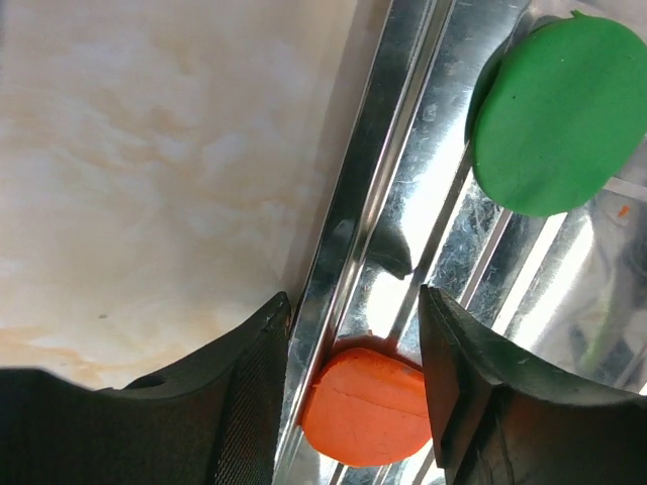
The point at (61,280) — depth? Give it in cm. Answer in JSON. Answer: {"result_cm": 14.0}
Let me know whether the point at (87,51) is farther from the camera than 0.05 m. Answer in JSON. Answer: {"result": true}
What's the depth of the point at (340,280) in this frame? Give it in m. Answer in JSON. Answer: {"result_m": 0.153}
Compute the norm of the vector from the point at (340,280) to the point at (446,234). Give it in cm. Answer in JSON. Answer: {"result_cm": 4.1}
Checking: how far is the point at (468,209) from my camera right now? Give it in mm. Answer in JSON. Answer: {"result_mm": 148}
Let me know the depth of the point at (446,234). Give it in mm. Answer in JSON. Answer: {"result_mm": 151}
